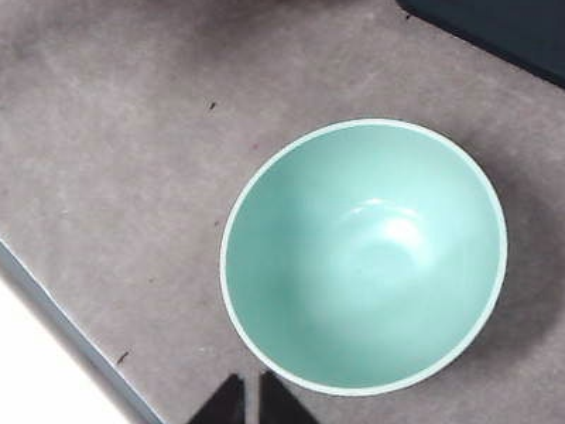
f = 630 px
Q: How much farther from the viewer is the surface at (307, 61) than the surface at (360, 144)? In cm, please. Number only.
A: 8
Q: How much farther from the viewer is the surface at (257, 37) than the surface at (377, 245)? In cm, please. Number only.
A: 7
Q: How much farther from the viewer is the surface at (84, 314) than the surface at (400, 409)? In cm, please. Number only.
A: 7
